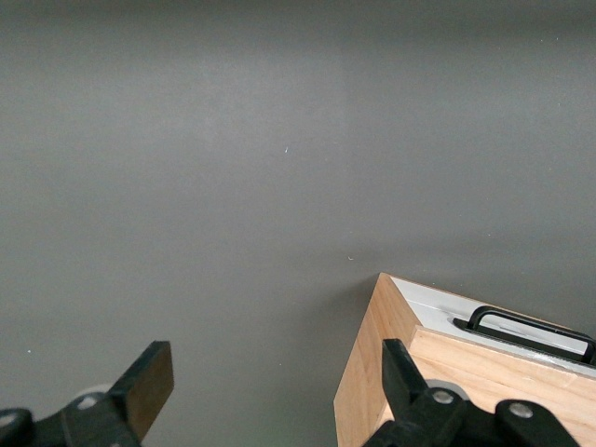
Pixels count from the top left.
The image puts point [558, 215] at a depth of 58.1 cm.
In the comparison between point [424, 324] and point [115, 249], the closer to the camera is point [424, 324].
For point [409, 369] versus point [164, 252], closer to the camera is point [409, 369].
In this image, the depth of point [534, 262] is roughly 59.5 cm.
